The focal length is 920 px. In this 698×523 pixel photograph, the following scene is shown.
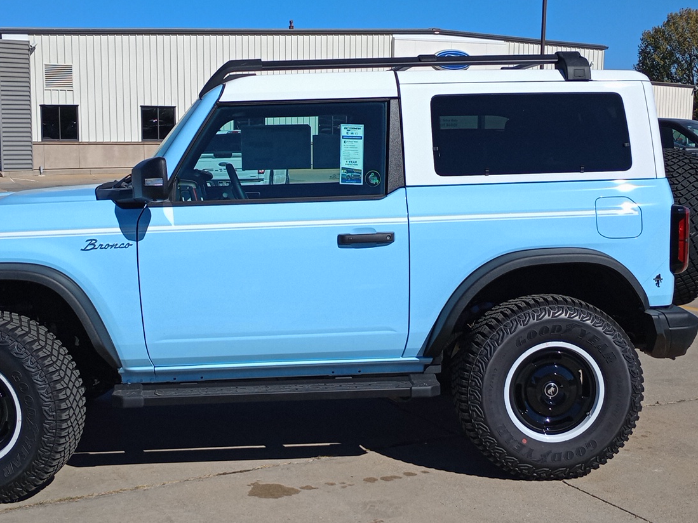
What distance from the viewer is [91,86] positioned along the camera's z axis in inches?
1255

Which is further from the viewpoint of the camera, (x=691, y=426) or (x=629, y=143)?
(x=691, y=426)

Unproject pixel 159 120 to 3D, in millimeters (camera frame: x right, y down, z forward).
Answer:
(-6839, -5082, 32952)

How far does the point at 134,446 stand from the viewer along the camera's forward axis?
5.15m

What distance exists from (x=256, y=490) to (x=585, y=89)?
2.57 metres

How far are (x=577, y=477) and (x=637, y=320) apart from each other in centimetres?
87

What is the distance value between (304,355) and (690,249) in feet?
7.23

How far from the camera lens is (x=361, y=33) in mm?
32783

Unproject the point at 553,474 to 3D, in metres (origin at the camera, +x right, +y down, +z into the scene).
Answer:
(1.01, 1.06, 4.62)

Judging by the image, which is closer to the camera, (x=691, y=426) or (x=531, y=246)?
(x=531, y=246)

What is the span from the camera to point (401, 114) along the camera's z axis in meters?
4.52

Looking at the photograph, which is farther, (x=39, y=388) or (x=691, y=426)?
(x=691, y=426)

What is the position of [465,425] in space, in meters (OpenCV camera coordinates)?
(0.57, 0.81, 4.58)

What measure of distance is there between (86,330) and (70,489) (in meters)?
0.86

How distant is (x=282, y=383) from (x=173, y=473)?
805mm

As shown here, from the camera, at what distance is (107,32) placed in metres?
31.3

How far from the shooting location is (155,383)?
4.47 metres

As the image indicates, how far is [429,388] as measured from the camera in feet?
14.7

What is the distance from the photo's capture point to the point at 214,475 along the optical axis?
4.70 meters

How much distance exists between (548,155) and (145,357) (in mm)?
2210

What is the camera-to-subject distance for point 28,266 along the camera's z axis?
13.9 ft
